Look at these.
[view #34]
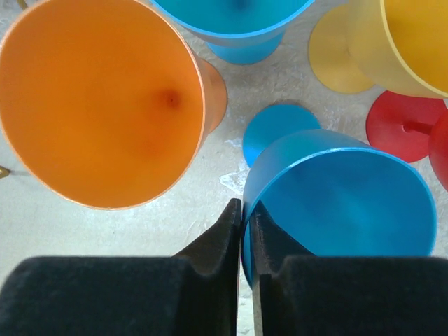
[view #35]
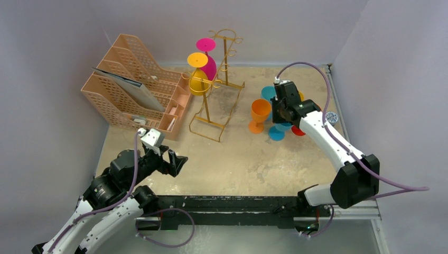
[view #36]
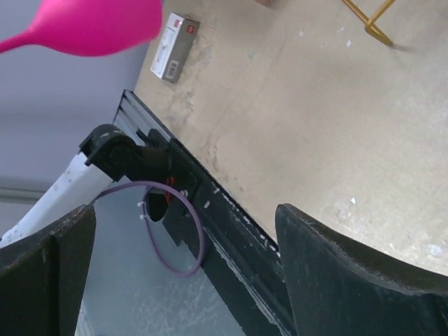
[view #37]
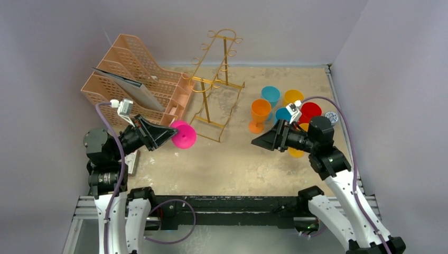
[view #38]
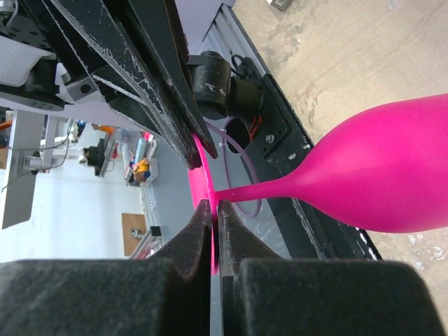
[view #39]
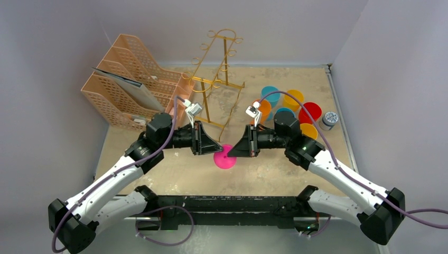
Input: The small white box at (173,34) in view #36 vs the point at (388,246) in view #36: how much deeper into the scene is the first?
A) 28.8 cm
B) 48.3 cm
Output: A)
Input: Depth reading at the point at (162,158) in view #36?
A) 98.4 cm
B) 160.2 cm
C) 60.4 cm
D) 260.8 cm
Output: C)
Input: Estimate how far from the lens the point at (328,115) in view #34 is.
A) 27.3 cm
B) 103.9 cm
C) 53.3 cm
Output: A)
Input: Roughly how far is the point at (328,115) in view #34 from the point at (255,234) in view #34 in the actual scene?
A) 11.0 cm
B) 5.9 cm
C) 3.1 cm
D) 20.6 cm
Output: D)
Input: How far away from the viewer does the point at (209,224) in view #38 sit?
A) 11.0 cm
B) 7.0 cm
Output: A)
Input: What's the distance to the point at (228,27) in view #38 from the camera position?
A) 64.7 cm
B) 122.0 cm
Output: A)
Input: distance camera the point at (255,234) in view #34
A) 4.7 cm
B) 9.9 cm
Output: B)
